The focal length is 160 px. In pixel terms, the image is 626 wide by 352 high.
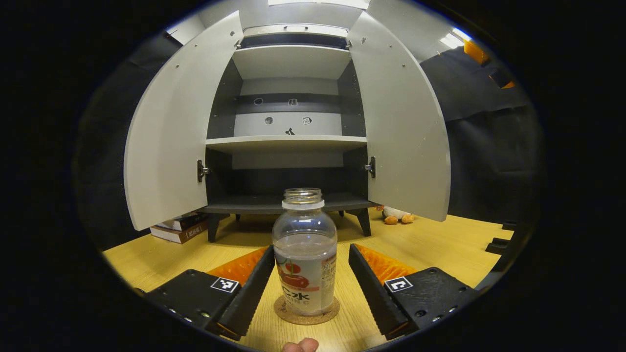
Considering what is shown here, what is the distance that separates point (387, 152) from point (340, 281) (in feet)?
1.093

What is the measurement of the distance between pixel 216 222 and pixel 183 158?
21.8 centimetres

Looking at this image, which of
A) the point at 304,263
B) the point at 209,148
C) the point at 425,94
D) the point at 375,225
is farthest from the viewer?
the point at 375,225

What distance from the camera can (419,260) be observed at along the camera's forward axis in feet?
0.849

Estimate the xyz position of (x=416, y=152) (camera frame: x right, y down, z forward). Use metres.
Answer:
(0.191, -0.054, 0.235)

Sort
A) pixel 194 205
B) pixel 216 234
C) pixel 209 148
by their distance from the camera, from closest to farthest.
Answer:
pixel 194 205 → pixel 209 148 → pixel 216 234

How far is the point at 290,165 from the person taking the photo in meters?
0.618

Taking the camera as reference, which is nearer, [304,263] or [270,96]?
[304,263]

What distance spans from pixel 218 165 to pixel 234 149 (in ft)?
0.261

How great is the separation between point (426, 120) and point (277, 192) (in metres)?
0.574

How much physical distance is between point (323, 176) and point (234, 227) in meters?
0.422

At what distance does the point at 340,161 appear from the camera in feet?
2.126

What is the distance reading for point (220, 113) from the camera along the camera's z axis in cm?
42.3

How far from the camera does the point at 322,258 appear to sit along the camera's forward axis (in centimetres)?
11.5

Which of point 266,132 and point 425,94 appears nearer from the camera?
point 425,94

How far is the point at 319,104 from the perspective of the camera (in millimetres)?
650

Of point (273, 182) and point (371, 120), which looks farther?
point (273, 182)

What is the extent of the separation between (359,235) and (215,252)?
42.9 centimetres

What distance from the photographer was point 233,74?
0.447 metres

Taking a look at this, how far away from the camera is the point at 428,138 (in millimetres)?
201

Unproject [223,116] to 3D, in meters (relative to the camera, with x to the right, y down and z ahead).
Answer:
(-0.320, -0.254, 0.460)

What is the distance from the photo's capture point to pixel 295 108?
2.088 feet

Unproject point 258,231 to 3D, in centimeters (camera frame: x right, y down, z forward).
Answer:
(-18.5, 20.8, 49.4)
